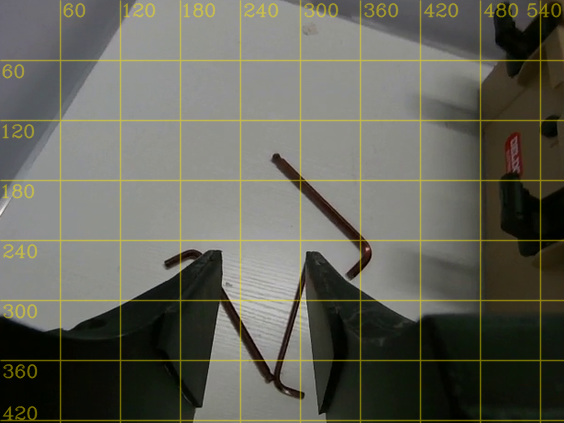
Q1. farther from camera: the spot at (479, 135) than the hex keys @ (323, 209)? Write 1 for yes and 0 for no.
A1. 1

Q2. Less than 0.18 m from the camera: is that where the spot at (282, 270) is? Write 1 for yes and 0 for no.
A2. 0

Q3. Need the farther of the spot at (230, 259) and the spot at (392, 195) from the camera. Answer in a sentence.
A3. The spot at (392, 195) is more distant.

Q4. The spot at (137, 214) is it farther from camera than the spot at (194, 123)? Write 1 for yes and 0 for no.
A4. 0

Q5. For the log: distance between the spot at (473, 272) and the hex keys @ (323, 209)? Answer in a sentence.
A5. I get 0.202 m.

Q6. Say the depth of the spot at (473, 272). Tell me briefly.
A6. Approximately 0.446 m.

